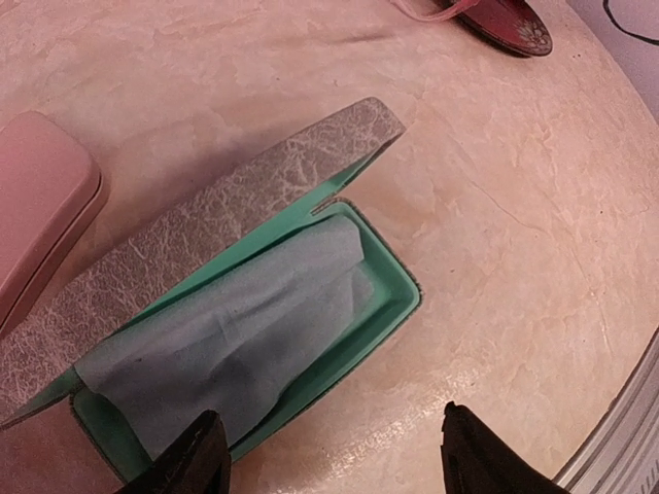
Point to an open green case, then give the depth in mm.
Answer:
(396, 310), 169 mm

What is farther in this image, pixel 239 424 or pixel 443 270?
pixel 443 270

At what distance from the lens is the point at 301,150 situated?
9.9 centimetres

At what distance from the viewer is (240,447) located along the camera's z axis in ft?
0.45

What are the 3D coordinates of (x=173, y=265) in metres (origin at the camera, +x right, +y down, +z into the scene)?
(-0.038, 0.004, 0.082)

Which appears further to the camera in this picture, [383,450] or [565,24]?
[565,24]

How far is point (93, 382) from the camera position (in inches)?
4.47

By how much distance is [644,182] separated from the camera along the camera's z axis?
0.31 metres

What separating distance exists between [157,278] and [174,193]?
4.09 inches

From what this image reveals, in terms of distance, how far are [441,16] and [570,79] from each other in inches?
7.06

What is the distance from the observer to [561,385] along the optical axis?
196 mm

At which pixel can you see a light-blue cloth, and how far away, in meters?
(228,345), 0.144 meters

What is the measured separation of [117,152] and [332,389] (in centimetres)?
16.4

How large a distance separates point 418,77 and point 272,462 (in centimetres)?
25.8

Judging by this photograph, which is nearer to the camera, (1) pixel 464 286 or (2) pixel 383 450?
(2) pixel 383 450

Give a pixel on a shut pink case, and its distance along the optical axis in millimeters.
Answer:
(36, 197), 121 millimeters

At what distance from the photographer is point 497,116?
0.25 m

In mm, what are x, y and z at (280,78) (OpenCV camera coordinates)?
(-31, -105, 209)

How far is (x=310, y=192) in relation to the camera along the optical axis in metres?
0.10

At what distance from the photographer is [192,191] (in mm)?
173
